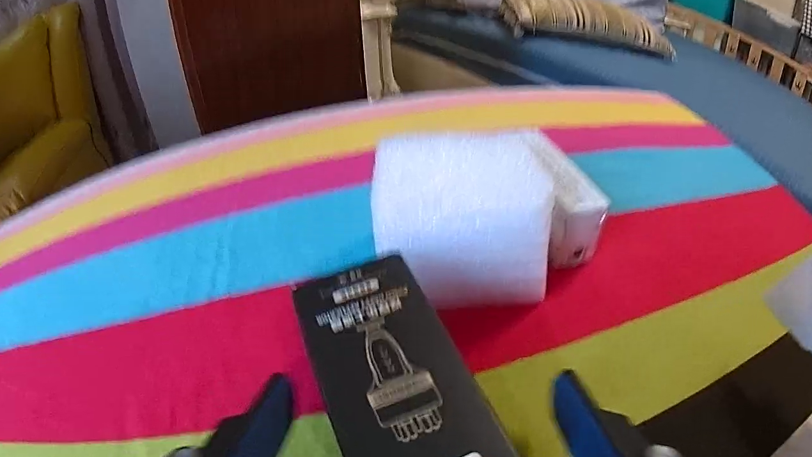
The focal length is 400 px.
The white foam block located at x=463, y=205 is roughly 6.3 centimetres across.
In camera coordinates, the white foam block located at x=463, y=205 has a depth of 13.4 centimetres.
